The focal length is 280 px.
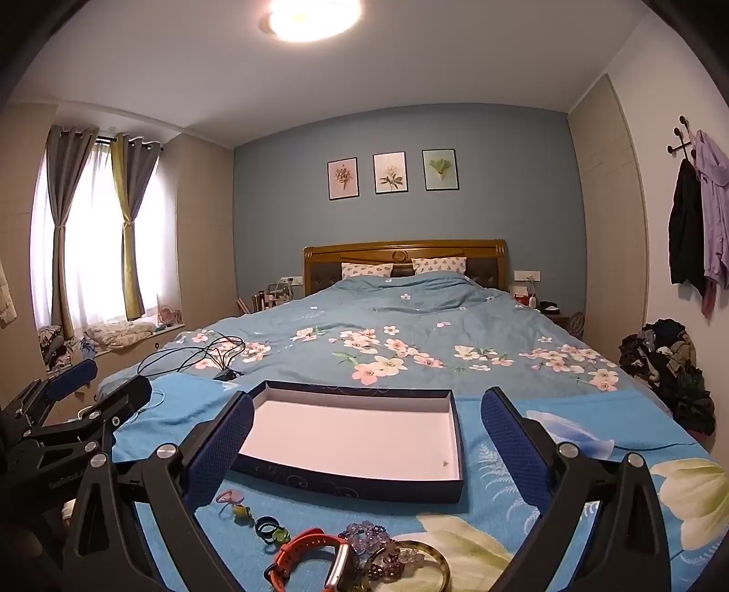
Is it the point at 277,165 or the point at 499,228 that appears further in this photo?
the point at 277,165

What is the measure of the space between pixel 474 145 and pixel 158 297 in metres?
3.35

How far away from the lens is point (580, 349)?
0.75 metres

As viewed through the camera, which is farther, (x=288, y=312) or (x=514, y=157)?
(x=514, y=157)

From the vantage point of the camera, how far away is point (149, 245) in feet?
6.75

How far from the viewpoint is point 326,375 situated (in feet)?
2.13

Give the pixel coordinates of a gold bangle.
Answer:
[436, 564]

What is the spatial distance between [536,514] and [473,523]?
0.06 metres

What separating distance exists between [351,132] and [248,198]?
52.07 inches

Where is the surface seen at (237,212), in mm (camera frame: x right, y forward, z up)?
(-1446, 2767, 1161)

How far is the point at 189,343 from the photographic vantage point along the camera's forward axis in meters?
1.01

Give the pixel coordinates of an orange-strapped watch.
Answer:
(310, 553)

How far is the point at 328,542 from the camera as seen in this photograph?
6.36 inches

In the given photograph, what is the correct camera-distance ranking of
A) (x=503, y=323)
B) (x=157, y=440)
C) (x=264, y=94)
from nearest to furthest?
(x=157, y=440) < (x=503, y=323) < (x=264, y=94)

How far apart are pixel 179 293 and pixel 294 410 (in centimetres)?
240.3

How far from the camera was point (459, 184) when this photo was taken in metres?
2.14

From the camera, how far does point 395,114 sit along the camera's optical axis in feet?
7.01

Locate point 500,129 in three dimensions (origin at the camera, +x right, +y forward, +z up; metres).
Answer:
(1.223, 1.913, 1.692)

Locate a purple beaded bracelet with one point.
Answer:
[369,539]

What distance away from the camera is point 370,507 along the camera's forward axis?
215mm
